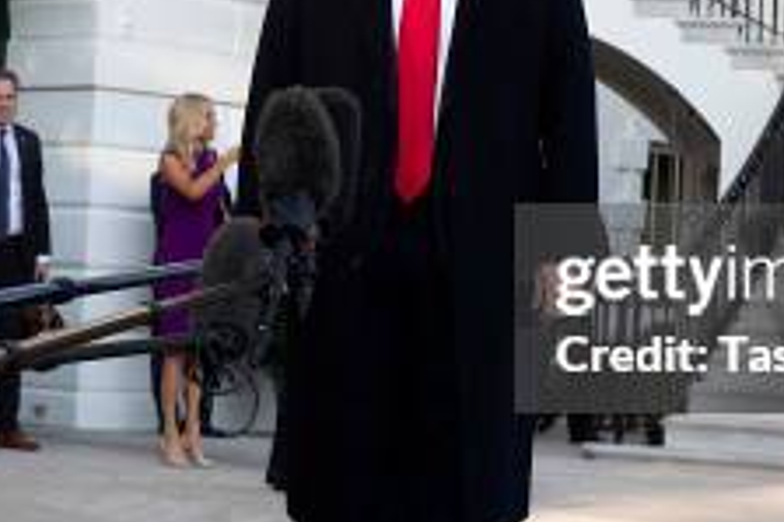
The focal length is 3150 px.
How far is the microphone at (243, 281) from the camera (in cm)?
435.5
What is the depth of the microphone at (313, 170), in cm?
469.1
